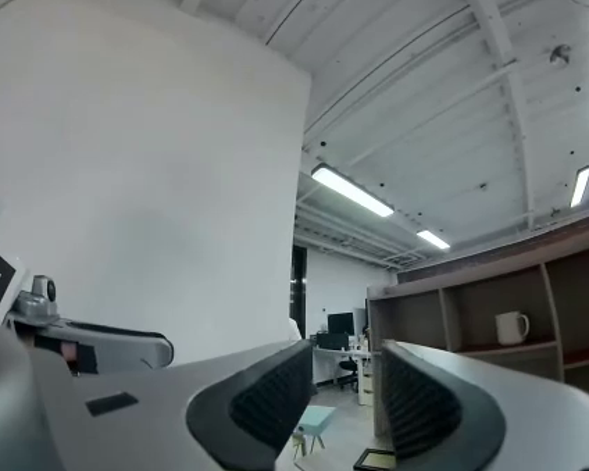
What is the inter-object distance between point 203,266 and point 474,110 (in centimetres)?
247.8

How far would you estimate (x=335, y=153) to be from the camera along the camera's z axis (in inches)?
90.09

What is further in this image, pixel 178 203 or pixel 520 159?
pixel 520 159

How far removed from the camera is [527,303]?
37.7 centimetres

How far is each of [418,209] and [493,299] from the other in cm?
307.2

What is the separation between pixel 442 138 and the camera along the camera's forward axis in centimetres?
178.3

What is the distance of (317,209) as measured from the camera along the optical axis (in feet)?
10.461

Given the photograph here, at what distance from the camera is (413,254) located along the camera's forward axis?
4.423 meters

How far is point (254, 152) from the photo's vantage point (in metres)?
0.929

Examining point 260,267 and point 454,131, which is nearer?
point 260,267

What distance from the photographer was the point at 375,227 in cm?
382.9

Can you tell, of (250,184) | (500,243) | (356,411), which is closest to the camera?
(250,184)

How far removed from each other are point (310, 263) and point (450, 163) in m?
3.227

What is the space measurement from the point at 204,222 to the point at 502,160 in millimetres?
3226

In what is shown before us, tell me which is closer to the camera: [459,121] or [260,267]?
[260,267]

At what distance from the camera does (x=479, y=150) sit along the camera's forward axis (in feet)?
5.794

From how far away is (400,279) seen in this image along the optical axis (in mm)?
4992

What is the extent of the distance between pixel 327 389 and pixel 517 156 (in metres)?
4.917

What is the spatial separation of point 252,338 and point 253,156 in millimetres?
727

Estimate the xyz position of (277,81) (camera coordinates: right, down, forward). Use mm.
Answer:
(-153, -971, 1189)

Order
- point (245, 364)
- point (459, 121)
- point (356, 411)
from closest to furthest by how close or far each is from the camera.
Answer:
point (245, 364), point (459, 121), point (356, 411)

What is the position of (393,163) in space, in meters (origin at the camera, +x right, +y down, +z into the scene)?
(1.176, -0.900, 2.277)

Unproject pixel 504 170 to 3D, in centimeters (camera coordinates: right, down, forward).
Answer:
(281.2, -94.9, 189.1)
